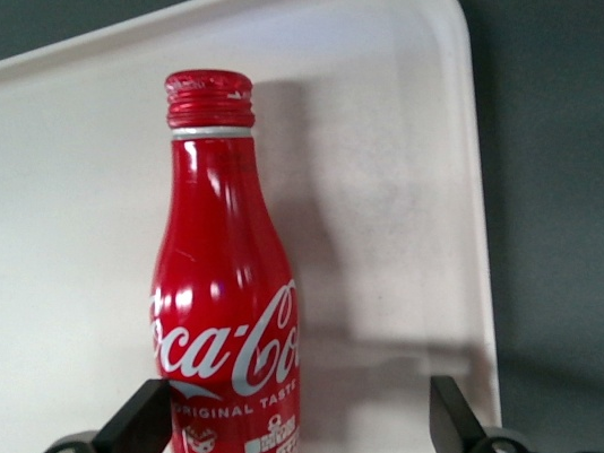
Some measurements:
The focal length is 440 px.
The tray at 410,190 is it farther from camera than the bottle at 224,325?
Yes
